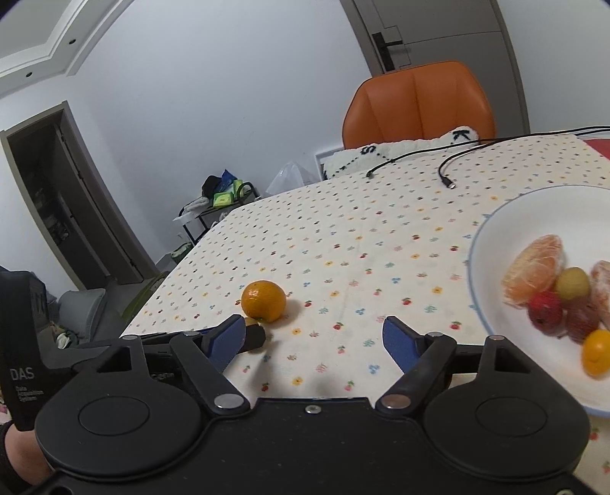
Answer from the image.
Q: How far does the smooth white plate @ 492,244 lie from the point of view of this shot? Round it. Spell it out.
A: seventeen centimetres
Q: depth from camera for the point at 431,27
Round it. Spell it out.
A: one hundred seven centimetres
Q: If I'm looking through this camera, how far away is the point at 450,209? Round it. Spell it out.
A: twenty-eight centimetres
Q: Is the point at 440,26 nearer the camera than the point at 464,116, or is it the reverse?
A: the point at 464,116
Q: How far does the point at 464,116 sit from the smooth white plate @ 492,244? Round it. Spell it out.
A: sixty-two centimetres
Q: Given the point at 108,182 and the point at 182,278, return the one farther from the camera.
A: the point at 108,182
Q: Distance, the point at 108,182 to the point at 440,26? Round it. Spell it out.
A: two hundred eighty-five centimetres
